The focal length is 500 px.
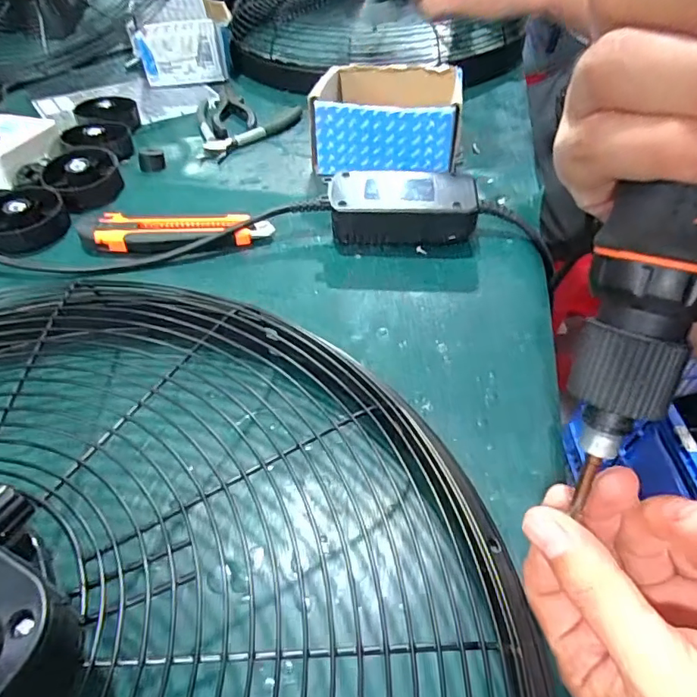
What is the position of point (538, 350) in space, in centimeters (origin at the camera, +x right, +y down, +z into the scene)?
(12.8, 0.1, 34.1)

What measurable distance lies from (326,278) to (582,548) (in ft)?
0.889

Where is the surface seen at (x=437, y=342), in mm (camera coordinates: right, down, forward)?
(61, -4, 347)

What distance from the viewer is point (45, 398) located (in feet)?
1.044

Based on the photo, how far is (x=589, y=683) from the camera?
18.6 cm

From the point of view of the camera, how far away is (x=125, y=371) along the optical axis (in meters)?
0.338

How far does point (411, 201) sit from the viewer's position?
392 mm

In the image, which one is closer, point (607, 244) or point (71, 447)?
point (607, 244)

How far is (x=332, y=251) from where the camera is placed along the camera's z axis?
0.415 m

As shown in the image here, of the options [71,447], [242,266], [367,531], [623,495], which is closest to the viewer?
[623,495]

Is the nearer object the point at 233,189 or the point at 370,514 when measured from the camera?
the point at 370,514

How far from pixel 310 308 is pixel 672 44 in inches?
10.71

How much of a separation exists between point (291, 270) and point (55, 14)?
0.520 meters

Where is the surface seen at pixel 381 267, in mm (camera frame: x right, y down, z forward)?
(26, -65, 403)

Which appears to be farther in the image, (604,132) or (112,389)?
(112,389)

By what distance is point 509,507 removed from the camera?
26.8 cm

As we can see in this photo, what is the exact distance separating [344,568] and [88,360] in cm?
21.7

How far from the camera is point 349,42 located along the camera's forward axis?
74.3 cm

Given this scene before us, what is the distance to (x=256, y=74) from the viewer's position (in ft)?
2.198

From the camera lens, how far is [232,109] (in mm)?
602

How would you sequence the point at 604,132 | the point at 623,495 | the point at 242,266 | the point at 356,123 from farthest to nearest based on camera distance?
the point at 356,123 → the point at 242,266 → the point at 623,495 → the point at 604,132

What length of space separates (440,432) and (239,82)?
58.1 centimetres

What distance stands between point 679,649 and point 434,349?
0.216 meters
